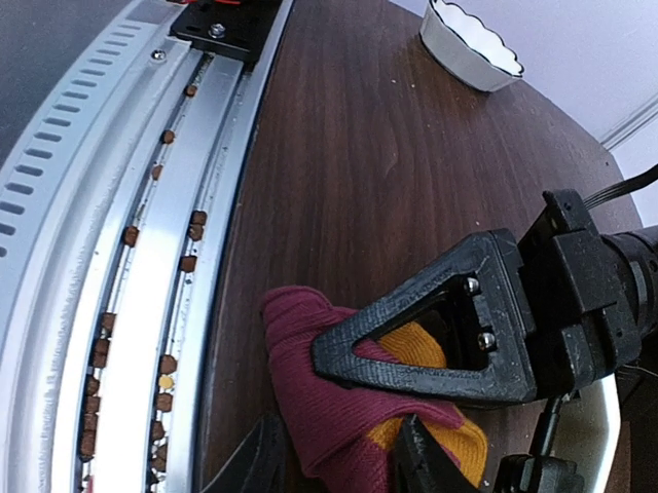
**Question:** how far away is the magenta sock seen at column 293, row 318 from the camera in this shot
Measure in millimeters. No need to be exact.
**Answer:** 132

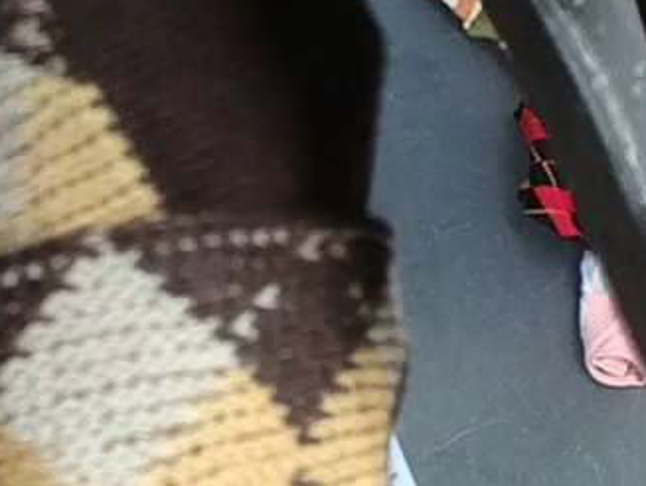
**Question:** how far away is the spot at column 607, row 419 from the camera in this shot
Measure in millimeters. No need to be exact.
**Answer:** 461

